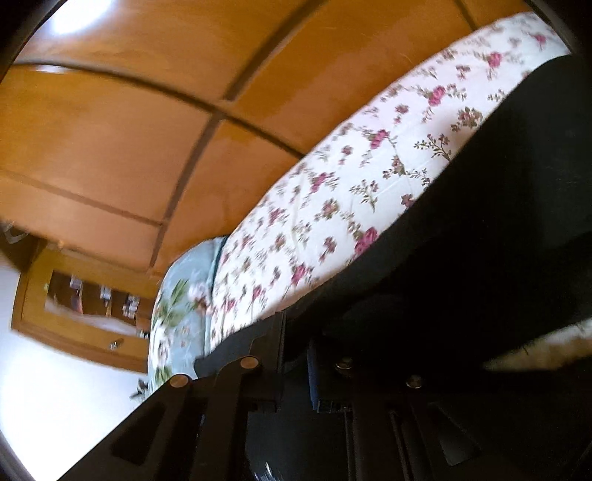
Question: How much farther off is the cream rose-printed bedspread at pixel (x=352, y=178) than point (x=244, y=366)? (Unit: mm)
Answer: Around 170 mm

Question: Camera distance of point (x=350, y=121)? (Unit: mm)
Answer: Around 269 mm

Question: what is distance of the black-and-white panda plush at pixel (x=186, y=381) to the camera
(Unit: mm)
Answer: I can't answer that: there isn't a black-and-white panda plush in the photo.

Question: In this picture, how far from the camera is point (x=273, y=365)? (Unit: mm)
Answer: Around 75 mm

